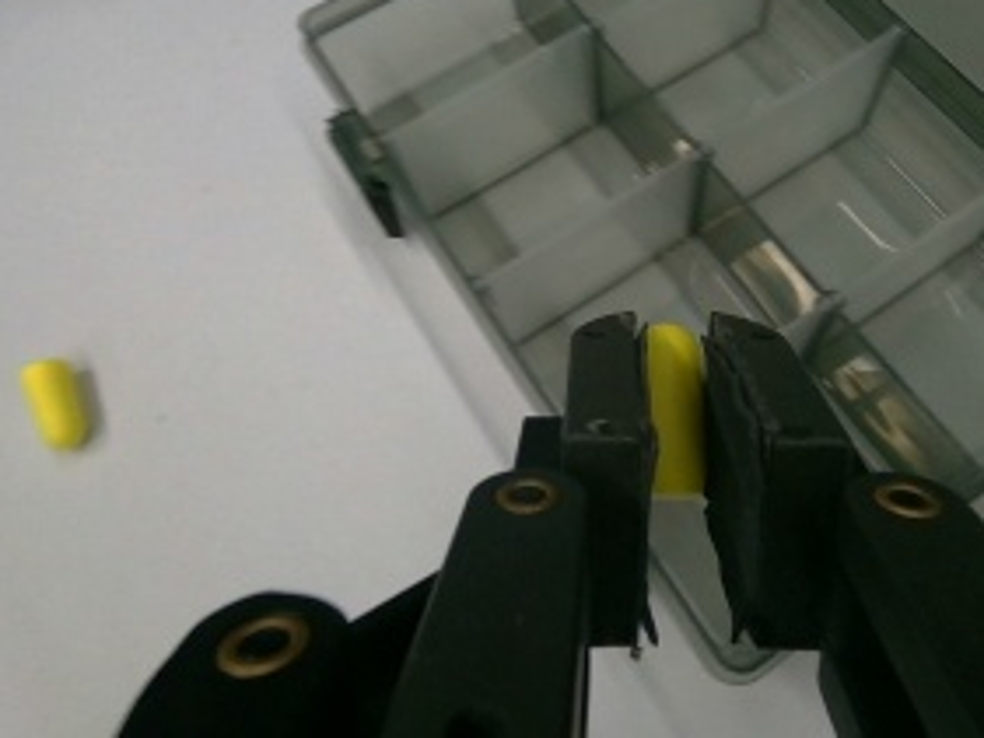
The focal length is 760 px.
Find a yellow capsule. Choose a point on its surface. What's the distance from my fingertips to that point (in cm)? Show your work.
Where the fingertips would meet: at (654, 362), depth: about 11.2 cm
Yellow capsule: at (50, 386), depth: about 20.4 cm
Ahead = object depth - fingertip depth = 20.4 - 11.2 = 9.2 cm
Right of the fingertips: about -15.6 cm
Down from the fingertips: about 1.2 cm
Total distance = sqrt(ahead^2 + right^2 + down^2) = sqrt(9.2^2 + (-15.6)^2 + 1.2^2) = 18.2 cm
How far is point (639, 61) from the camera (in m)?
0.222
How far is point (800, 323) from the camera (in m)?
0.164
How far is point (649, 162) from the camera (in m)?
0.218
